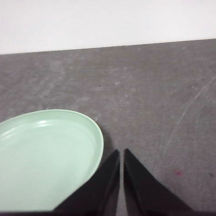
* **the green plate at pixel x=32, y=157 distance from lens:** 29.1 cm
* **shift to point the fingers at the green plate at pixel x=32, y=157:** left: 12.7 cm and down: 10.0 cm
